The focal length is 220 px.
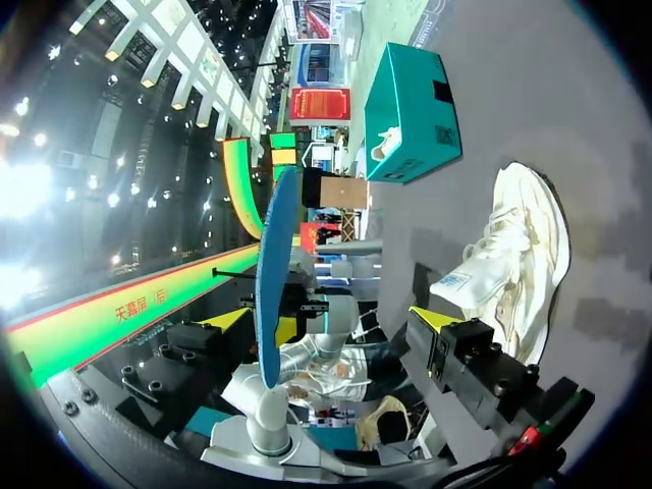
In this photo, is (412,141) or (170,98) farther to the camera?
(170,98)

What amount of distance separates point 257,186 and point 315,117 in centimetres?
319.2

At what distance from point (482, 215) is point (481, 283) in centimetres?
22.2

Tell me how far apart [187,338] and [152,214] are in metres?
6.06

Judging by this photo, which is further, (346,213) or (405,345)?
(346,213)

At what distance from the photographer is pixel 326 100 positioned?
6.34m

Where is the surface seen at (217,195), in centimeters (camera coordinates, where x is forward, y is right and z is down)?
(665.0, -389.1, -134.5)

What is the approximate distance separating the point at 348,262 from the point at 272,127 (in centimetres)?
584.3

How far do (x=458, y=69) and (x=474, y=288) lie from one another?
450 mm

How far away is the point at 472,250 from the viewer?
0.709ft

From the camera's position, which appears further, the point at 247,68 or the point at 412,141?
the point at 247,68

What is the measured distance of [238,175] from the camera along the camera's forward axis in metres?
6.72

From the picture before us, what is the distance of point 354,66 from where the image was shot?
503.8cm

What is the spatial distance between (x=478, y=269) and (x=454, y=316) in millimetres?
276

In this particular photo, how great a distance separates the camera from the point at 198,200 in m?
5.80

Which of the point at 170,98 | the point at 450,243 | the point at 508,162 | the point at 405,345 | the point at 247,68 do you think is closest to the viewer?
the point at 508,162

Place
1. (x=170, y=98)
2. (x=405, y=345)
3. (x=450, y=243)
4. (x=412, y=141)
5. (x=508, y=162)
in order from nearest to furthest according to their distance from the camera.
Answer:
(x=508, y=162) → (x=412, y=141) → (x=450, y=243) → (x=405, y=345) → (x=170, y=98)

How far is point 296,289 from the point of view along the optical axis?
329 millimetres

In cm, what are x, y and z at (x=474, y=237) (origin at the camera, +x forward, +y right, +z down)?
(33.8, 26.6, 0.7)

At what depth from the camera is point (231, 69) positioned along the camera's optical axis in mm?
5602

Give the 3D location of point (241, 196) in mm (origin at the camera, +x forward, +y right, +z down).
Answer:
(7021, -3085, -1326)

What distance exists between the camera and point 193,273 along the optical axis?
5.59 m

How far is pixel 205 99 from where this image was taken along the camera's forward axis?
491.6 centimetres
